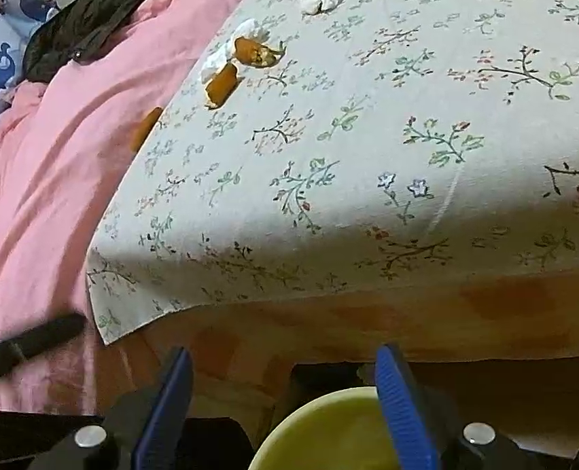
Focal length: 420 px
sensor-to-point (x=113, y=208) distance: 37.6 centimeters
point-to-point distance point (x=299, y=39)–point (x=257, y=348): 34.3 centimeters
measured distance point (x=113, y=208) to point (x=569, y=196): 36.9 centimeters
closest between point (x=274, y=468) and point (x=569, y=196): point (x=569, y=196)
